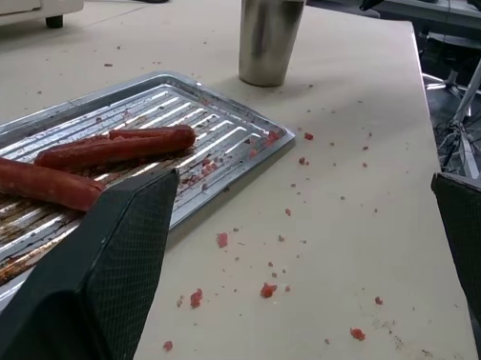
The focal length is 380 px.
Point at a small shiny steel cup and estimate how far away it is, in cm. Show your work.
Pixel: (271, 16)
Edge pixels: (241, 33), (296, 35)
Span in the image = √((296 - 241)² + (35 - 33)²) = 55 px
Real span ≈ 5.4 cm
Depth = focal length · real span / span in the image = 380 · 5.4 / 55 = 37.3 cm
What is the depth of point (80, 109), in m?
0.272
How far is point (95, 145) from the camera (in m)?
0.221
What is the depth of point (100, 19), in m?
0.500
